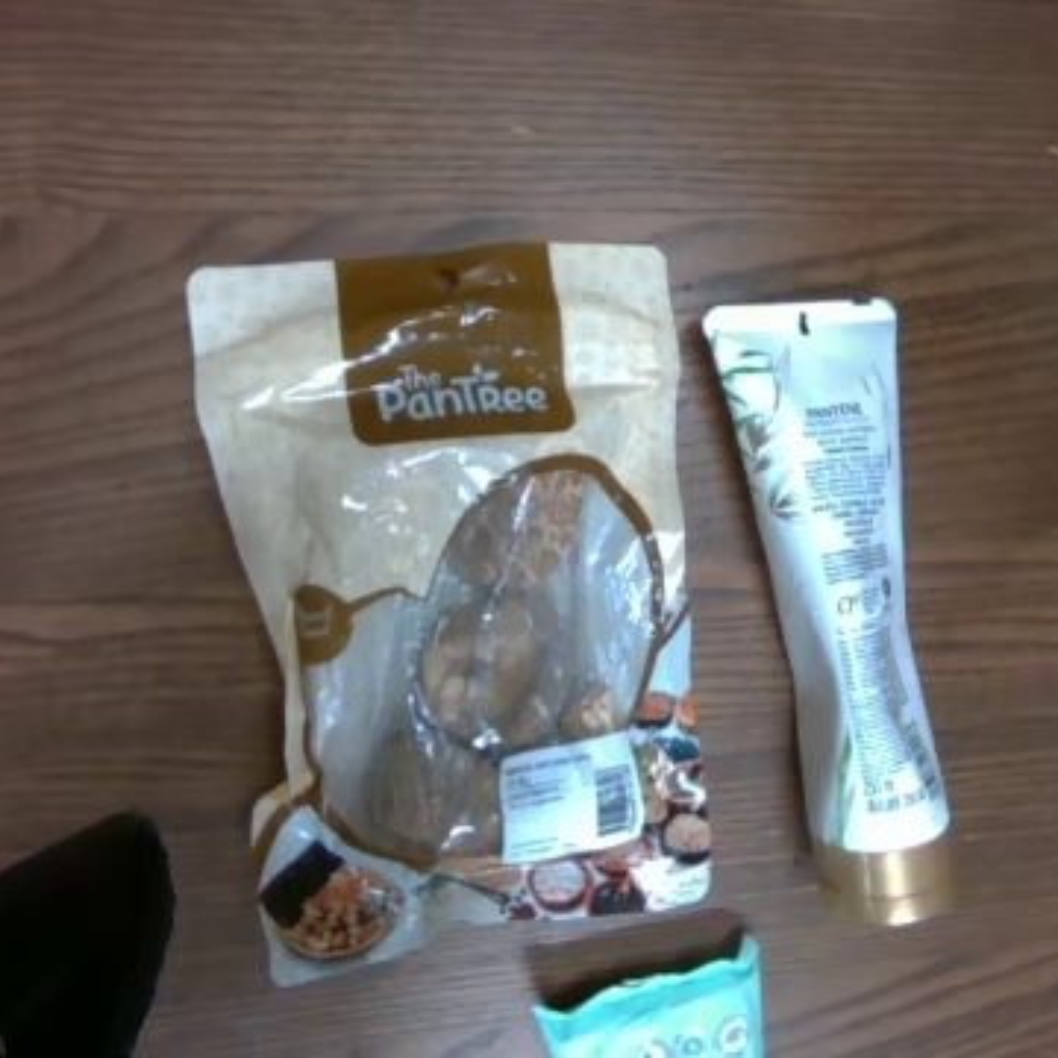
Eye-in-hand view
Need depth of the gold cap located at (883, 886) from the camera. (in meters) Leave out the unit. 0.310
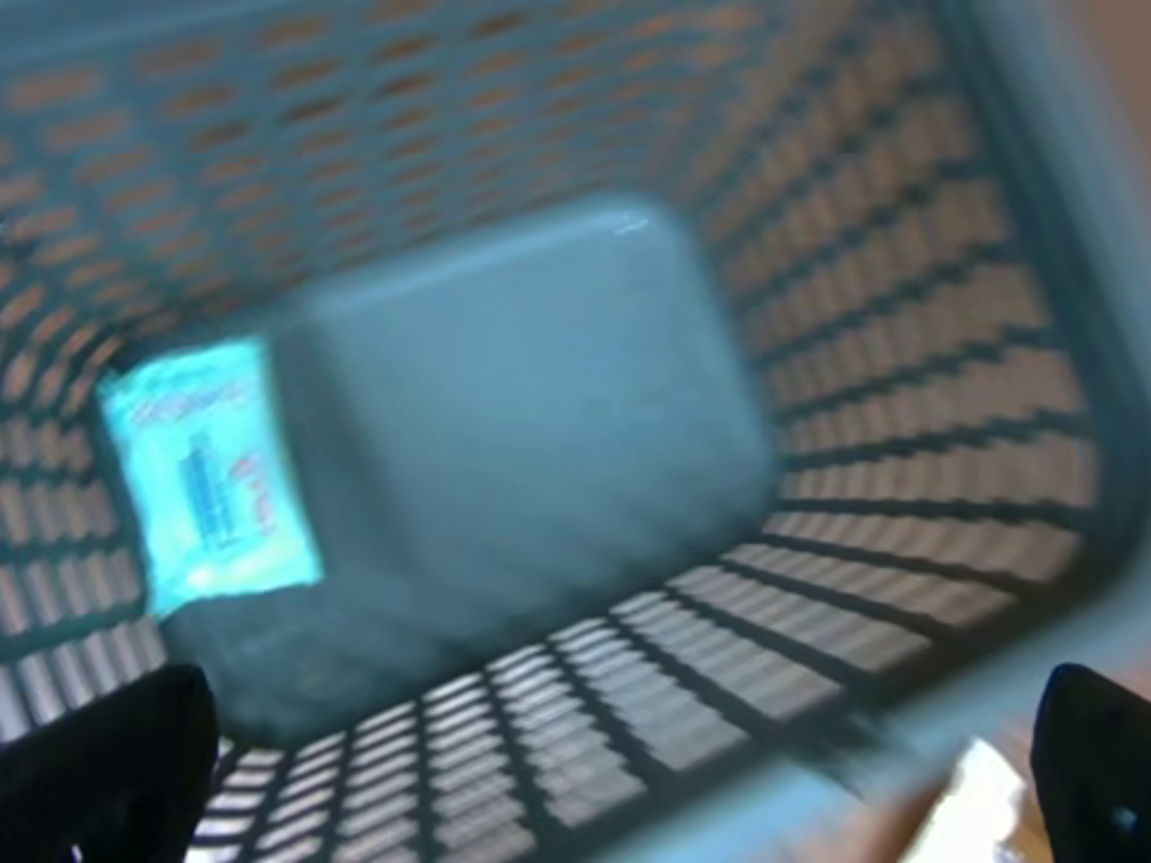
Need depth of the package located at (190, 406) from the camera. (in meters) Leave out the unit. 0.395
